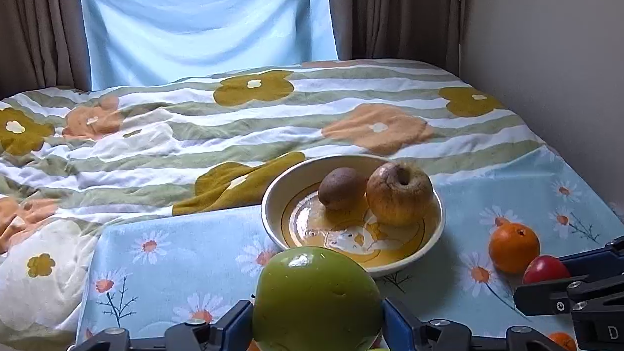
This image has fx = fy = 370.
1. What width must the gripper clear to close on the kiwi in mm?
About 58 mm.
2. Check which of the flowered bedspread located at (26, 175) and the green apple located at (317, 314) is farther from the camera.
The flowered bedspread.
